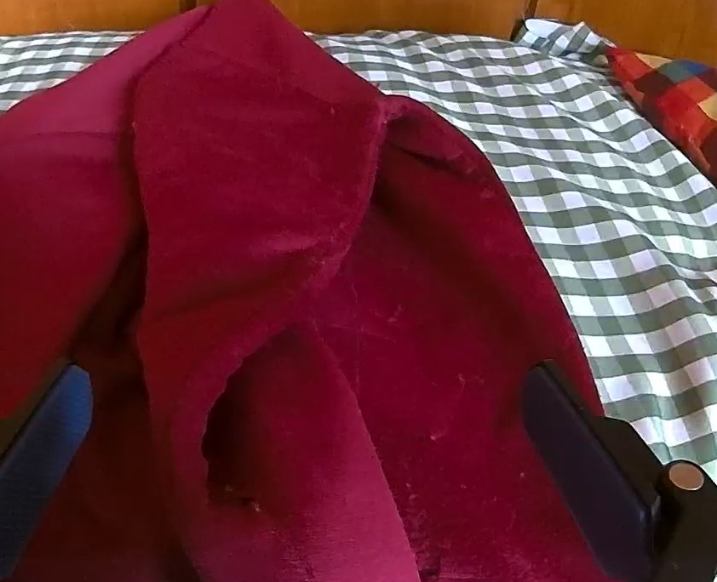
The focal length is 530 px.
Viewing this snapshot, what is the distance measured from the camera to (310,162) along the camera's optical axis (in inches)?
10.14

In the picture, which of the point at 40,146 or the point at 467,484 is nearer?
the point at 467,484

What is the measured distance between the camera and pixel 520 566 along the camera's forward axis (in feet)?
0.524

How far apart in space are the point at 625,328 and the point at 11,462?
288mm

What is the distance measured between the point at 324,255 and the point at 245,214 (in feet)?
0.124

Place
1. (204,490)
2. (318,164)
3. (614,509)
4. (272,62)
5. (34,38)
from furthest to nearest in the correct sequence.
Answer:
(34,38)
(272,62)
(318,164)
(204,490)
(614,509)

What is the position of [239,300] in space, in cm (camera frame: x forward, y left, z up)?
(17.3, 3.9, -0.4)

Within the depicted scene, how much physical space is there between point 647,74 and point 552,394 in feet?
1.589

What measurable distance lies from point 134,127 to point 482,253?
0.204 m

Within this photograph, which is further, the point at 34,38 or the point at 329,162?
the point at 34,38

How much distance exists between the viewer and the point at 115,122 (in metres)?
0.282

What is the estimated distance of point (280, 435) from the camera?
14.7cm

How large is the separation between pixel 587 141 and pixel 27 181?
1.322 feet

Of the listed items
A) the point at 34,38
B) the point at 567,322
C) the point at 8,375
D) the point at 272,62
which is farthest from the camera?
the point at 34,38

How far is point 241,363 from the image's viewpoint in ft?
0.512

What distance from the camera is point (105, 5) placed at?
460 millimetres

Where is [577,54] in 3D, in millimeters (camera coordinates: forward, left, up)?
(534, -264, 266)

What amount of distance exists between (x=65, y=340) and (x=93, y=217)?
0.073 meters

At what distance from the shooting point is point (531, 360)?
0.215 m

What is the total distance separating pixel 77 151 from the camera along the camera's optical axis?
257mm

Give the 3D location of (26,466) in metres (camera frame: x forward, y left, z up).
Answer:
(0.076, 0.056, -0.033)

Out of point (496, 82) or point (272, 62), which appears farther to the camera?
point (496, 82)

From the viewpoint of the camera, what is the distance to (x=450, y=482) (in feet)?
0.589
